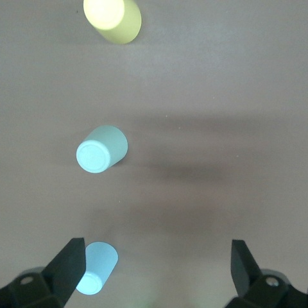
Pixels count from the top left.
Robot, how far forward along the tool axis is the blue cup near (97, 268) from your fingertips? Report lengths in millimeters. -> 307 mm
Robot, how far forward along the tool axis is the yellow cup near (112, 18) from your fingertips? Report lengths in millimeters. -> 202 mm
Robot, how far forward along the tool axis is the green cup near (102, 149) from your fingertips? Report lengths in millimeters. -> 238 mm
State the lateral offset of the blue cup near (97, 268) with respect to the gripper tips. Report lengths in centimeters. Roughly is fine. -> left by 15 cm
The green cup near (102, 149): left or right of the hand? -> left
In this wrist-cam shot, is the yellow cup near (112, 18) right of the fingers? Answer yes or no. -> no
